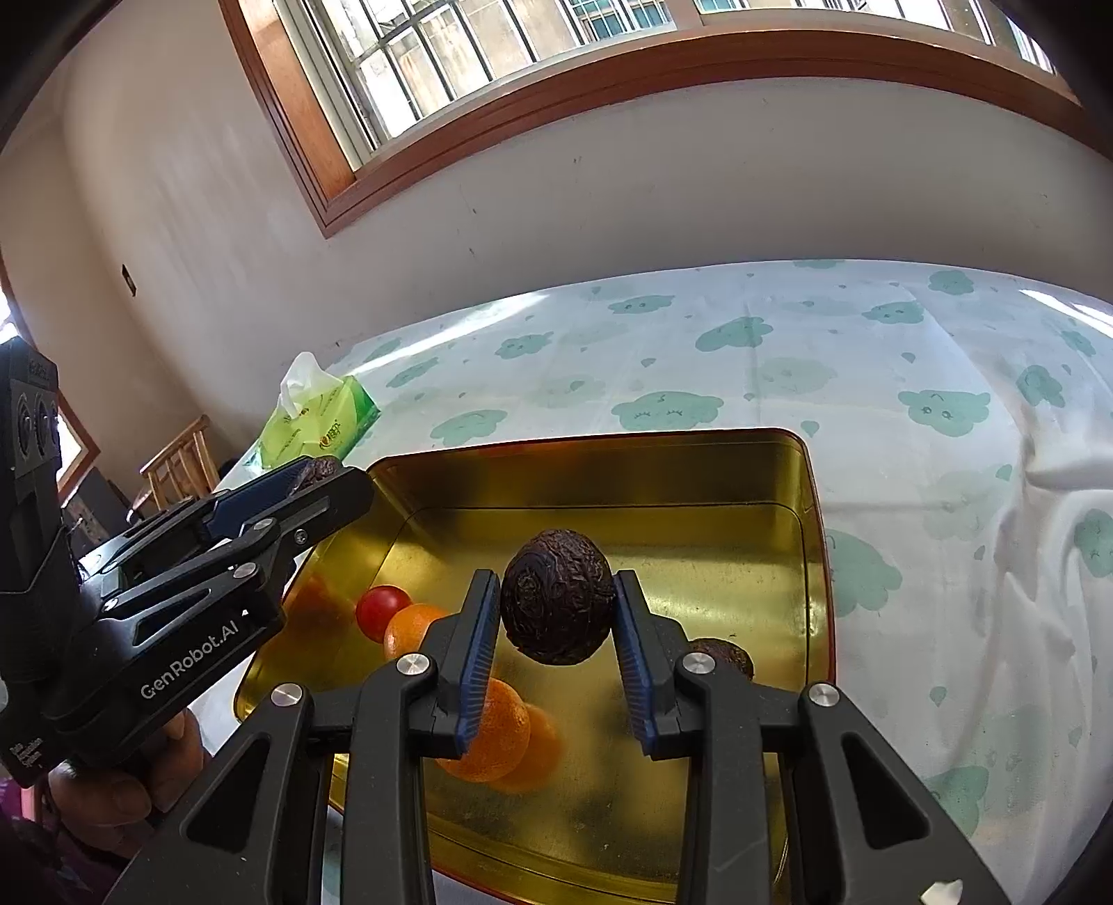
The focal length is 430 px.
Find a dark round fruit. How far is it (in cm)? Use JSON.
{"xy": [558, 592], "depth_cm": 10.1}
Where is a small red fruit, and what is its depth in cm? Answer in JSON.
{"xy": [376, 608], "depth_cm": 19.3}
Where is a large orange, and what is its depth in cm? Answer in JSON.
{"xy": [500, 743], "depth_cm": 12.5}
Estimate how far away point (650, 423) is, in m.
0.26
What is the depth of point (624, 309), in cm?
40.0
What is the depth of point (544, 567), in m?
0.11
